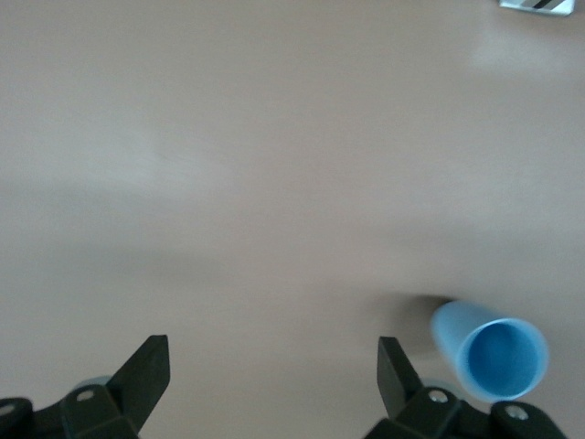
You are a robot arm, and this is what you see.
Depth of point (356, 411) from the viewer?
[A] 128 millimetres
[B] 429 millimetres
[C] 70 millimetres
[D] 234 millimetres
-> [B] 429 millimetres
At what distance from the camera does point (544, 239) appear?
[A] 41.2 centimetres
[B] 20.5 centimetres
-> [A] 41.2 centimetres
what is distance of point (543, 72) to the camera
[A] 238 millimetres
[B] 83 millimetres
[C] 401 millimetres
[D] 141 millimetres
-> [C] 401 millimetres
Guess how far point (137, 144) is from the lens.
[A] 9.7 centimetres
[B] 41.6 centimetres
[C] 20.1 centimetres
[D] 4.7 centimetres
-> [B] 41.6 centimetres
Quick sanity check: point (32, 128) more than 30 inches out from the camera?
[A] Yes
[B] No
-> [B] No
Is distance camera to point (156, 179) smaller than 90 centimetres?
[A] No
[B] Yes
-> [B] Yes
